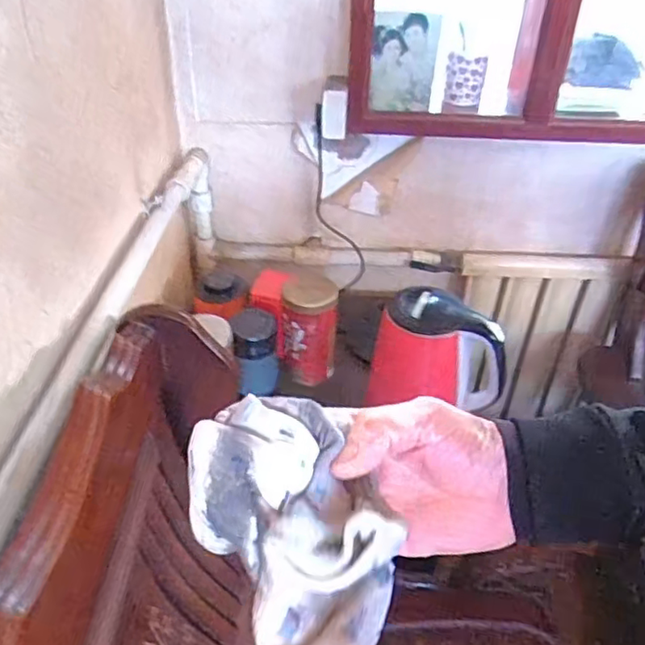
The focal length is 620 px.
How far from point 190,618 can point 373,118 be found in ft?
2.910

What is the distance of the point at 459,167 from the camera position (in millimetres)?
1248

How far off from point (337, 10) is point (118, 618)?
1005mm

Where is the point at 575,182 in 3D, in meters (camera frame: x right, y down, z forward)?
(0.506, -0.281, 1.261)

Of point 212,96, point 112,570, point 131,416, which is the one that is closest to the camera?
point 112,570

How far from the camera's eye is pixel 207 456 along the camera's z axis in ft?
1.040

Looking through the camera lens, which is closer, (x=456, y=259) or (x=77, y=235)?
(x=77, y=235)

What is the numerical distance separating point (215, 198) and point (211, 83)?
0.772 ft

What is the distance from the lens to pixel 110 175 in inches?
34.18

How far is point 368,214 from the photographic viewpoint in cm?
133.7

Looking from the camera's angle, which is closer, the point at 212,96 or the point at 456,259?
the point at 212,96

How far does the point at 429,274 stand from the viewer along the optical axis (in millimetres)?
1372

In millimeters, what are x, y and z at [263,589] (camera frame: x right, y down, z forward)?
(-29, 131, 302)

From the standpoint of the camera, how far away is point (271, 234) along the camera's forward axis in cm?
137.4

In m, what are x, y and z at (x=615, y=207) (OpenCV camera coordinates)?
(0.608, -0.239, 1.307)

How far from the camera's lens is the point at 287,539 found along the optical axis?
0.938 feet

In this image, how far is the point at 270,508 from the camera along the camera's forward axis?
0.305m

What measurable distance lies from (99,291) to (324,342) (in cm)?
42.9

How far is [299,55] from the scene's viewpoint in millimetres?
1151

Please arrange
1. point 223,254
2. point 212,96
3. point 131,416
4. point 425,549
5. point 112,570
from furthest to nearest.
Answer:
point 223,254 → point 212,96 → point 131,416 → point 112,570 → point 425,549

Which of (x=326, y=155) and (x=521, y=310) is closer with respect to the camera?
(x=326, y=155)

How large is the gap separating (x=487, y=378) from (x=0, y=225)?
72.8cm

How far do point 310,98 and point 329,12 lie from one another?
15.5 cm
